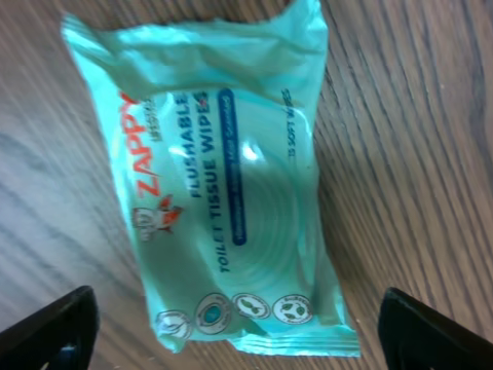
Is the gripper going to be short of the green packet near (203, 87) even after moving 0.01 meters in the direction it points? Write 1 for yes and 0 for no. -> 1
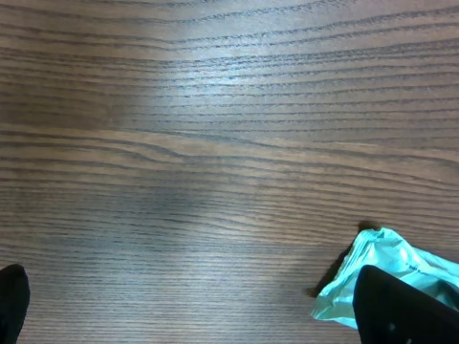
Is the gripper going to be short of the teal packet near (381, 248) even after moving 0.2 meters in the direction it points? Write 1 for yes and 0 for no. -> 0
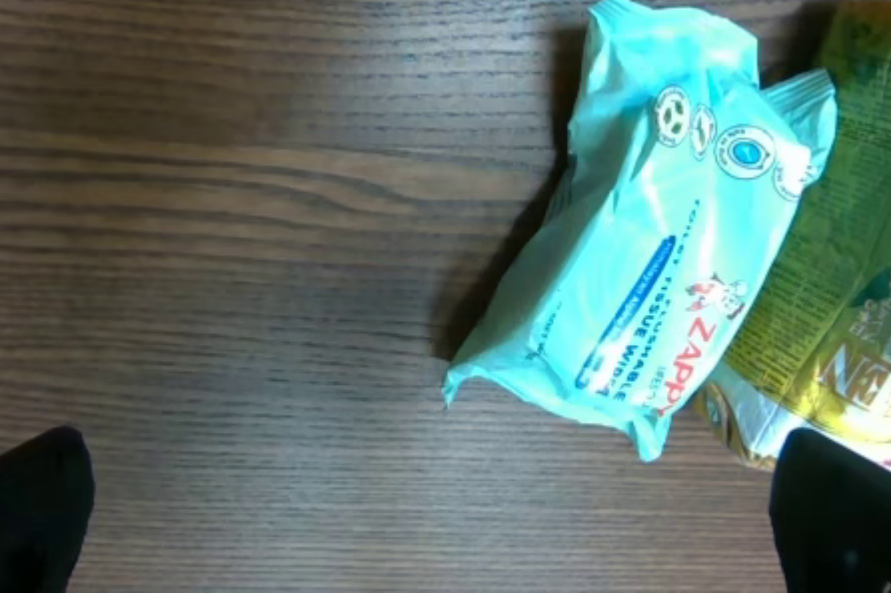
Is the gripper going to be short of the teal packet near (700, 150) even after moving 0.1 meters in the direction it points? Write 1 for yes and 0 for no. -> 0
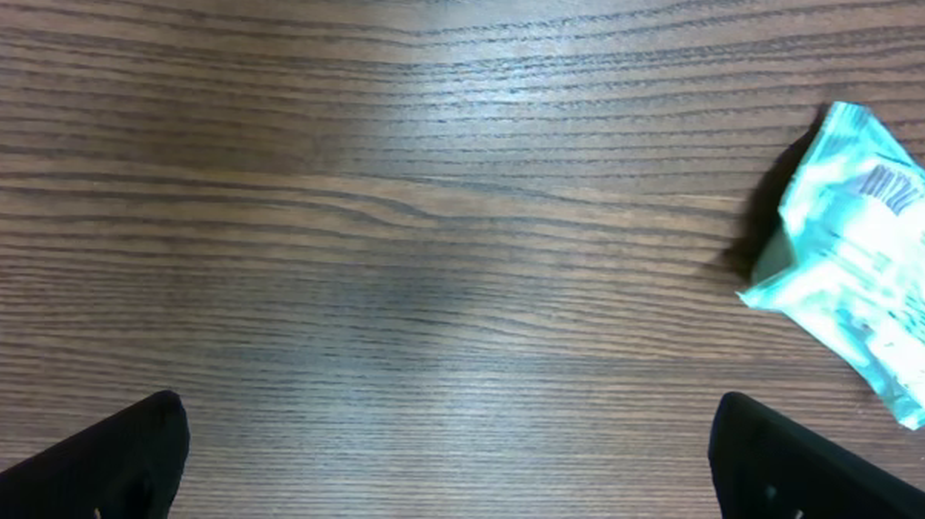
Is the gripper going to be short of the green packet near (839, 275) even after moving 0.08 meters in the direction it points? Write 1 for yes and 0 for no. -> 1
